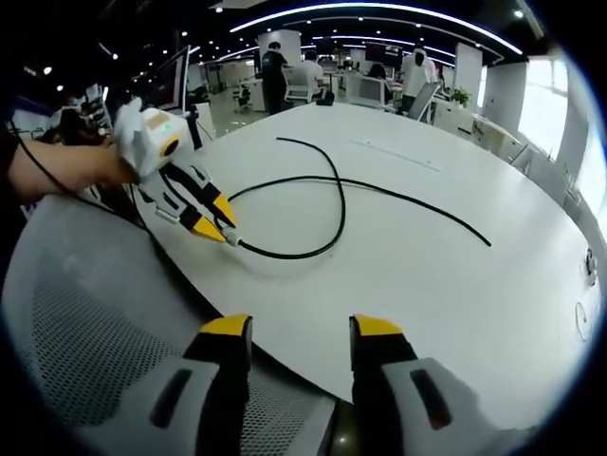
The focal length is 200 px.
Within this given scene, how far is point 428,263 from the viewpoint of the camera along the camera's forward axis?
0.855 feet

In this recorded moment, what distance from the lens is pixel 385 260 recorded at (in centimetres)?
27.0

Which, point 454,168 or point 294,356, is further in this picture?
point 454,168

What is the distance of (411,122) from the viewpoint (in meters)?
0.818

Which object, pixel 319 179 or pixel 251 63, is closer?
pixel 319 179

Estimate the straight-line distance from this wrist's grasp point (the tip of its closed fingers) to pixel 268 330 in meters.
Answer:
0.110

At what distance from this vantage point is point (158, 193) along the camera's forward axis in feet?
0.600

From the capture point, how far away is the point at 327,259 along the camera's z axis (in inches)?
10.91

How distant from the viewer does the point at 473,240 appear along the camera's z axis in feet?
0.929

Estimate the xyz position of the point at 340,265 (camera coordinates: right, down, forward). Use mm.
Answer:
(51, 49, 269)

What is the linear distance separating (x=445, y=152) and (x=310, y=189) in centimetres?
57.2

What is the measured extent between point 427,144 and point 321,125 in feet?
1.343

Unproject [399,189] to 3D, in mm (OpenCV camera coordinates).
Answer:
(206, -86, 390)

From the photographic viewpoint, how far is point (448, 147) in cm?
60.3

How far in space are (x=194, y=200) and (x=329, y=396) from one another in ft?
1.396

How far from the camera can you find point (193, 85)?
3667mm

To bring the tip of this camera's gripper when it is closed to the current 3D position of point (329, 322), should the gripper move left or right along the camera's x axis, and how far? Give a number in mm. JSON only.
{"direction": "right", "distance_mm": 26}

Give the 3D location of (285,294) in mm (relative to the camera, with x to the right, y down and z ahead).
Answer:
(-23, 81, 242)

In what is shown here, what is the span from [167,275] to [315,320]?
24.3cm

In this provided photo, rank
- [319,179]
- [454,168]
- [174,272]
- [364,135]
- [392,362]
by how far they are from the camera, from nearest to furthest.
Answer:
[392,362]
[174,272]
[319,179]
[454,168]
[364,135]

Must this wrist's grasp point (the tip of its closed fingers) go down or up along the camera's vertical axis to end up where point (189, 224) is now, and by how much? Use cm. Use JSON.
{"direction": "up", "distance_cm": 6.8}

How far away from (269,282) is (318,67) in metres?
3.138

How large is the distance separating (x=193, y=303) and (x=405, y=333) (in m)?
0.279

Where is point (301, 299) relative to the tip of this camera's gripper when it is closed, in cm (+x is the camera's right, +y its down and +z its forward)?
(-0.7, 2.5, 11.1)

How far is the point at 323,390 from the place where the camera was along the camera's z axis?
0.522ft

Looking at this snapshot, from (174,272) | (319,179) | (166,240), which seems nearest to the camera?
(174,272)

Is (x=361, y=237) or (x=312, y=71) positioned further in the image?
(x=312, y=71)
